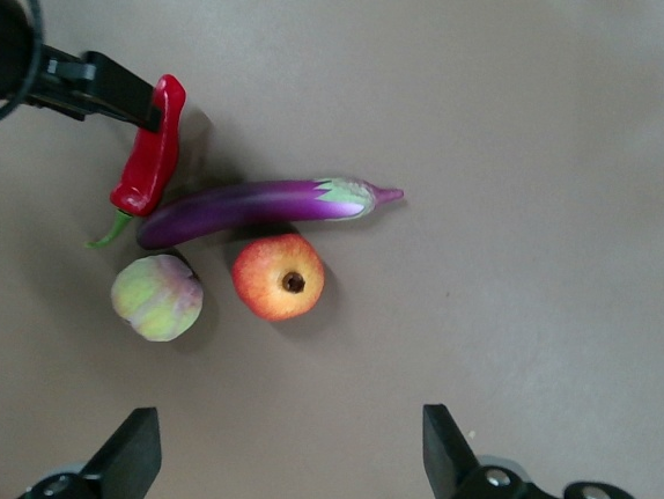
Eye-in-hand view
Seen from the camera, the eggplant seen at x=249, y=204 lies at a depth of 39.2 centimetres.
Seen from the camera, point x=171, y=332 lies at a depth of 38.2 centimetres.
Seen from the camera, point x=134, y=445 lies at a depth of 12.8 centimetres.
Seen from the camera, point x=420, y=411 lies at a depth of 40.7 centimetres.
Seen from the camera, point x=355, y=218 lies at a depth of 41.7 centimetres.
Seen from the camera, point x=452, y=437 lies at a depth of 12.5 centimetres.
